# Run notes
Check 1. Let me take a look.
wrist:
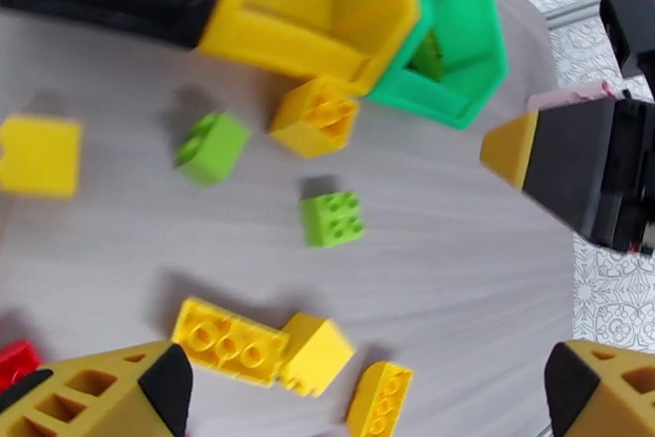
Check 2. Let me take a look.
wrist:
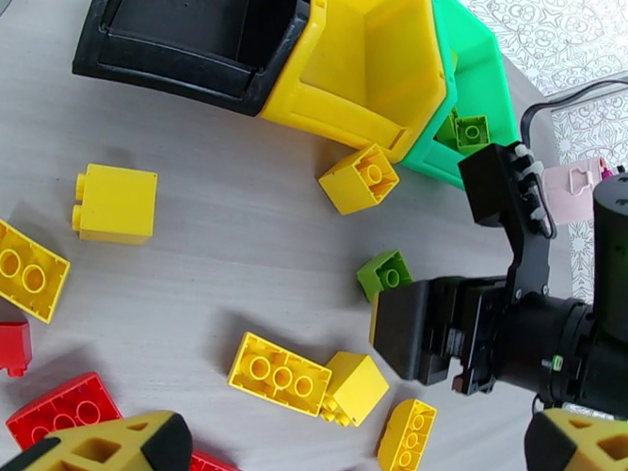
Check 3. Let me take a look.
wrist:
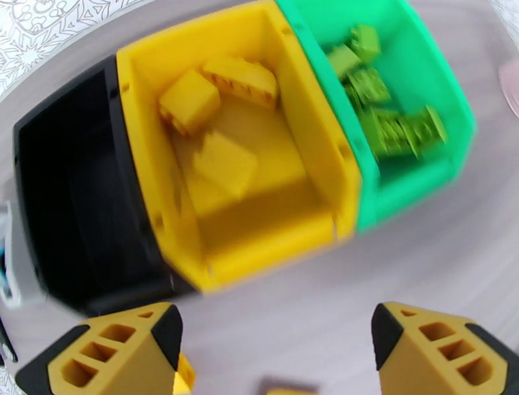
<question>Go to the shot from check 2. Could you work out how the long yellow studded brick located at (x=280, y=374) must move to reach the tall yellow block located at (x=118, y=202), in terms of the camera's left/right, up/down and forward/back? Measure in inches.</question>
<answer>3 inches left, 4 inches up, 3 inches back</answer>
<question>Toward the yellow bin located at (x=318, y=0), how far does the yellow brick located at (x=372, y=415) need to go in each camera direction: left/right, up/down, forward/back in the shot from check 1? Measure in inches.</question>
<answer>2 inches left, 12 inches up, 1 inch forward</answer>
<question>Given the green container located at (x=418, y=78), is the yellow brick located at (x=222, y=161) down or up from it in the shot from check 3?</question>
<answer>down</answer>
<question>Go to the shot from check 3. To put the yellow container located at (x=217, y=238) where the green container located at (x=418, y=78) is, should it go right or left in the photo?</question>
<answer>right</answer>
